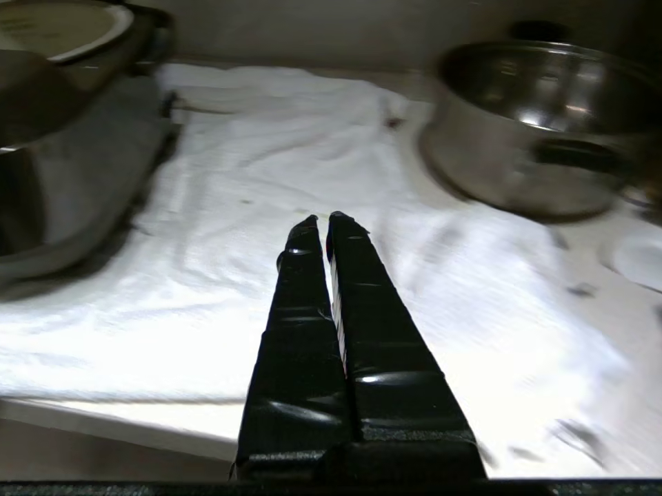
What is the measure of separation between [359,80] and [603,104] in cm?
32.2

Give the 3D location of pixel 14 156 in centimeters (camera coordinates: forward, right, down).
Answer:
(28.9, -22.0, -6.4)

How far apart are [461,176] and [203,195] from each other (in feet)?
0.952

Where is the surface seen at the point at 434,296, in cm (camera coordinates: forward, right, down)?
(34.5, 7.7, 3.7)

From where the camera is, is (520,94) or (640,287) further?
(520,94)

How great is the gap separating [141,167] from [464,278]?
0.328 meters

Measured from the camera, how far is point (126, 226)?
442 mm

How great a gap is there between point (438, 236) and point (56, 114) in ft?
1.035

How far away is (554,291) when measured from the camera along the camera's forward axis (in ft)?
1.150

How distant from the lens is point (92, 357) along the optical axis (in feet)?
1.091

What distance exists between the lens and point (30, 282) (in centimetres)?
38.2

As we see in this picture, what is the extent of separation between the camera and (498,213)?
0.385 m

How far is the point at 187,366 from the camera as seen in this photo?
0.333 metres

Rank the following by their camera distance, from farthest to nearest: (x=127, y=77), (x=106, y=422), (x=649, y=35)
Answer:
(x=649, y=35) > (x=127, y=77) > (x=106, y=422)

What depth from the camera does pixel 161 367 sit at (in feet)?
1.083

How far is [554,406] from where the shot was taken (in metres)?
0.314

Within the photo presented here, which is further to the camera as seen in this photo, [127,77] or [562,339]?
[127,77]

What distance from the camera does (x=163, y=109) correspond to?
0.496 metres

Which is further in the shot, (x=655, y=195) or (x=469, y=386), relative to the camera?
(x=655, y=195)

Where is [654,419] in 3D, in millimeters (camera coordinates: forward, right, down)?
(353, 241, 129)

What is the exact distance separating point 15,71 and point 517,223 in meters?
0.384

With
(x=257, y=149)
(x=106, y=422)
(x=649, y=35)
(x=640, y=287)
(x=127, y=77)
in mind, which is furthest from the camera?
(x=649, y=35)

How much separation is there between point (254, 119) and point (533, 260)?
40.0 centimetres
